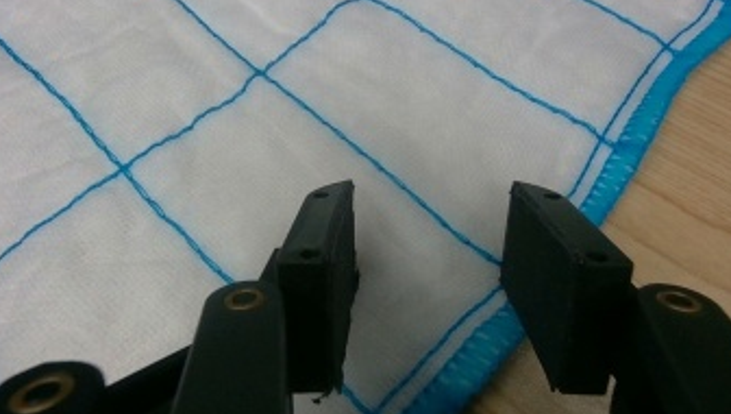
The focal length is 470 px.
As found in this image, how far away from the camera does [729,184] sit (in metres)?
0.121

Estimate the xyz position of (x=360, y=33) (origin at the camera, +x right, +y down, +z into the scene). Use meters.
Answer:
(-0.002, -0.055, 0.150)

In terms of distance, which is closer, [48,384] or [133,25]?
[48,384]

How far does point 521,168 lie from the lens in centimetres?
12.6

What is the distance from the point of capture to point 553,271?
7.3 cm

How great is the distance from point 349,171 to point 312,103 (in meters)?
0.026

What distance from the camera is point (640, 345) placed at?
2.47 inches

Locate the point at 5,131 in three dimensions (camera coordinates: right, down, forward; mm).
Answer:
(-102, -21, 137)

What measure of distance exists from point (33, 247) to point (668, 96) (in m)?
0.177

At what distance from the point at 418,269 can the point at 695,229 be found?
0.233 ft

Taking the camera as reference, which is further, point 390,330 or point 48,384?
point 390,330

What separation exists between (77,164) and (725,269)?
169 mm

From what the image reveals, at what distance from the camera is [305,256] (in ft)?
0.233

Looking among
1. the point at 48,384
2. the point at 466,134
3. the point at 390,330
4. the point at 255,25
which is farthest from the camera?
the point at 255,25

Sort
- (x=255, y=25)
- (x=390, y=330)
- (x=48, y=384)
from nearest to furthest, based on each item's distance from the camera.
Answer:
(x=48, y=384) < (x=390, y=330) < (x=255, y=25)

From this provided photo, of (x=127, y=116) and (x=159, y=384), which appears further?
(x=127, y=116)

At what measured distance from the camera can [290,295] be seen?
0.069 m

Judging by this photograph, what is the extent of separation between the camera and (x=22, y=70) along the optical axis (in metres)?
0.147

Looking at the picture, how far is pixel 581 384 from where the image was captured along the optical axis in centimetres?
7.2

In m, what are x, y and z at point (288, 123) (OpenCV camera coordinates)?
(-0.022, -0.024, 0.135)

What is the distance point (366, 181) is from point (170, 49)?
0.257 feet

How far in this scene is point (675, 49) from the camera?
0.471ft
